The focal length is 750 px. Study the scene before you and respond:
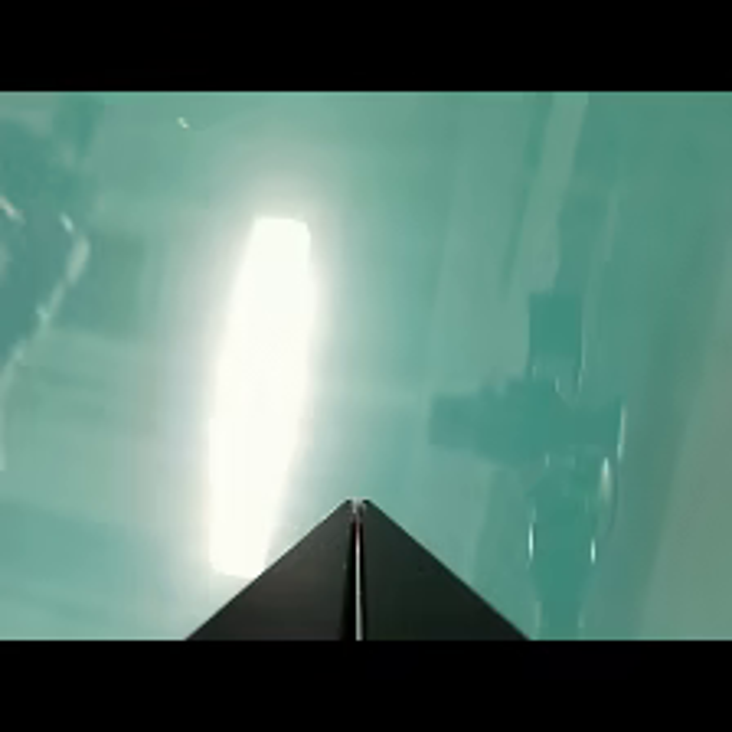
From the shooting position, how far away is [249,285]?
0.323 meters

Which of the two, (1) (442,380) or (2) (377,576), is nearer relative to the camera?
(2) (377,576)

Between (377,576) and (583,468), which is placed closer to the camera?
(377,576)

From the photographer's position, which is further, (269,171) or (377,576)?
(269,171)

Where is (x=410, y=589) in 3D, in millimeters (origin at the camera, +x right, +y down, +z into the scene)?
(15, 29, 119)

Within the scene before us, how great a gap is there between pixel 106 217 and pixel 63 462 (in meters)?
0.116

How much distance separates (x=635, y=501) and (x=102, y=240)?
0.828ft

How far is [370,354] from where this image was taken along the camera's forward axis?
0.315m

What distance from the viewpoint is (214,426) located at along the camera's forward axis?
33.4 centimetres

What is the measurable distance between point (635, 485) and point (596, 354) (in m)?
0.054

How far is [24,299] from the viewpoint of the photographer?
34.8 cm

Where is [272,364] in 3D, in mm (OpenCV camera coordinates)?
(-20, -18, 325)

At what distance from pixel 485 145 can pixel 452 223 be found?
1.26 inches

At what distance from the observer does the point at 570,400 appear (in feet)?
0.983

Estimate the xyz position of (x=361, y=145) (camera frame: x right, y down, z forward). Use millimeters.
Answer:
(18, -106, 304)

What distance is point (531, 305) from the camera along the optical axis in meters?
0.299

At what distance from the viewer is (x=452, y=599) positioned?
115mm

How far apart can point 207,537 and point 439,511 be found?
10.6cm

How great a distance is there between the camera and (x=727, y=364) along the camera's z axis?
11.16 inches

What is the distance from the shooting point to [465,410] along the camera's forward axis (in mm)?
309

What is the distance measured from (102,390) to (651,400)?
235 millimetres
